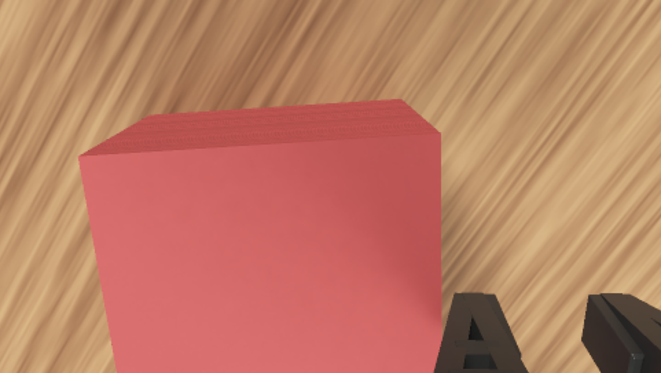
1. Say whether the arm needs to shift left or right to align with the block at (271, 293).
left
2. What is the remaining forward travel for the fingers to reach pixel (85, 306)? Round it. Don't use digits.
four centimetres
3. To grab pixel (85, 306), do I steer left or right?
left
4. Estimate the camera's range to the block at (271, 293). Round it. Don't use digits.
eleven centimetres
